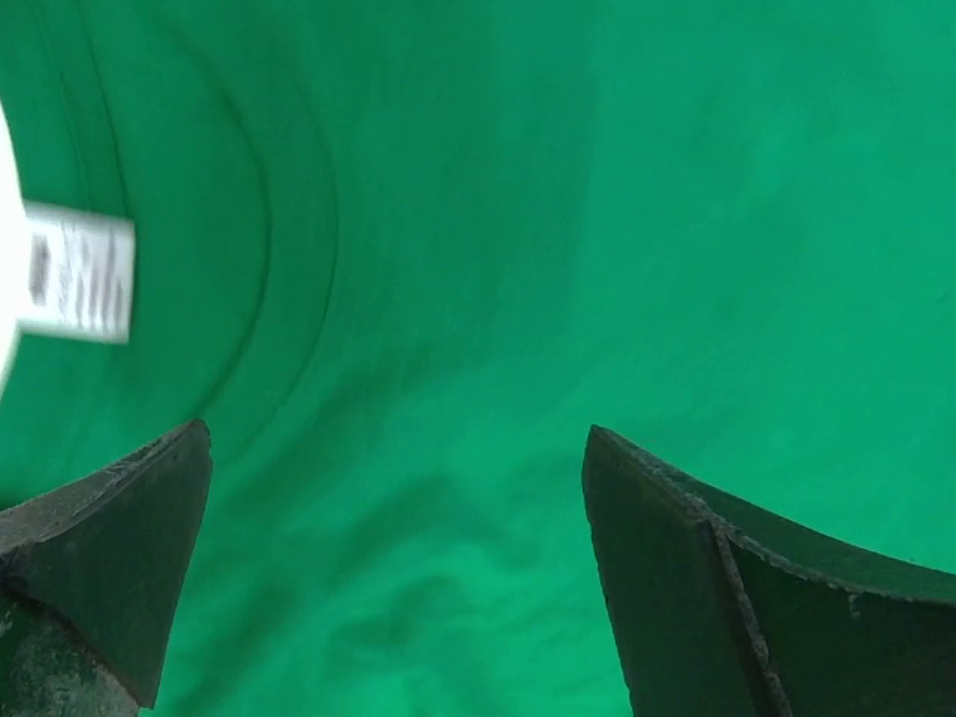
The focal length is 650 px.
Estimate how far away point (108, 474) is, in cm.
10.8
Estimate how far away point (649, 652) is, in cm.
11.0
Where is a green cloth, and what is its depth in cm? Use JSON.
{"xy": [526, 220], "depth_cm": 21.3}
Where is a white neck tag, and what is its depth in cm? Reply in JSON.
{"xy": [78, 306], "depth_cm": 18.6}
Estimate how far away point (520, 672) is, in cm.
28.0
